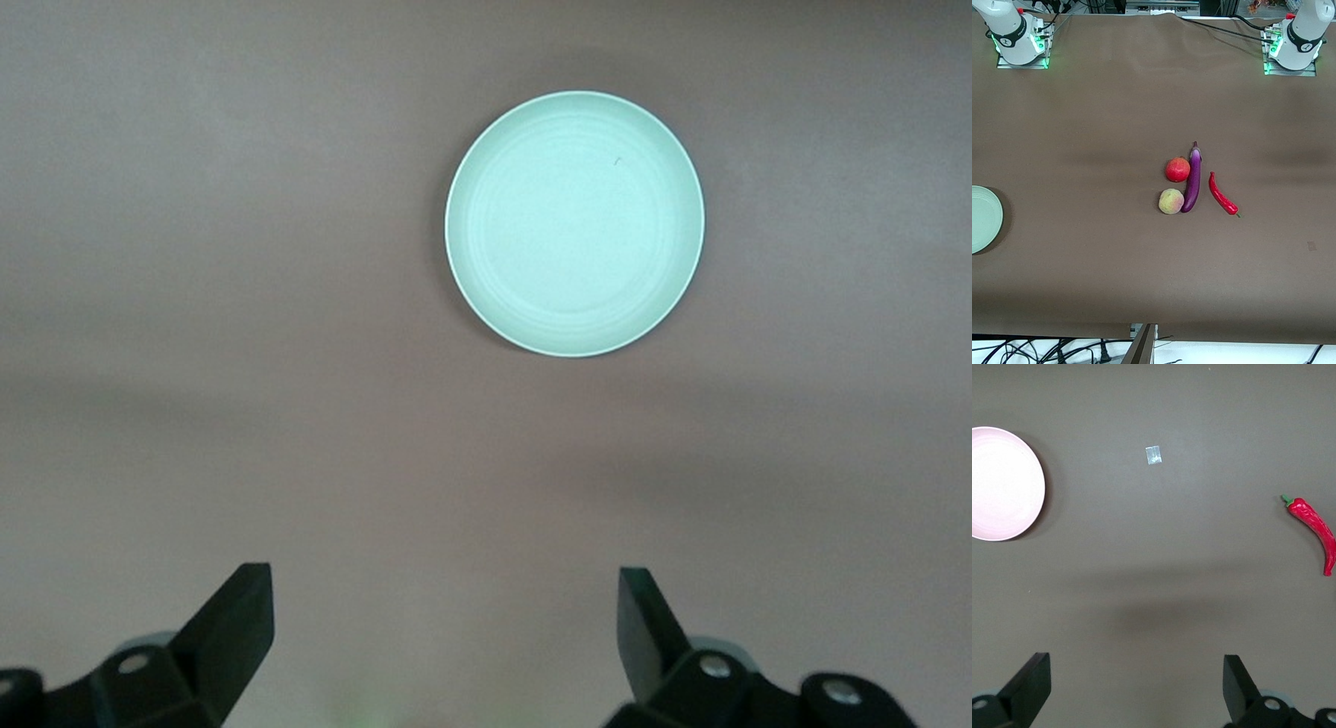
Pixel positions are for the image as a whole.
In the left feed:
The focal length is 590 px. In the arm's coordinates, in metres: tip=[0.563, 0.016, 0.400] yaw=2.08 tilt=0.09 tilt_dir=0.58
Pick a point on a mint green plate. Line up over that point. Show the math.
Mint green plate: at (574, 224)
Where the gripper would land: (472, 345)
Gap right in the picture: about 0.095 m
Gap up in the picture: about 0.110 m
Picture right, in the arm's axes = (cos(yaw), sin(yaw)) = (cos(2.08), sin(2.08)) = (-0.487, 0.873)
Picture up, in the arm's axes = (-sin(yaw), cos(yaw)) = (-0.873, -0.487)
Move = gap right * picture right + gap up * picture up = 0.095 * (-0.487, 0.873) + 0.110 * (-0.873, -0.487) = (-0.142, 0.029) m
Target = tip + move = (0.563, 0.016) + (-0.142, 0.029) = (0.421, 0.045) m
Length of the move = sqrt((-0.142)^2 + 0.029^2) = 0.145 m
Lined up to begin with (within 0.02 m)? 0.145 >= 0.02, so no
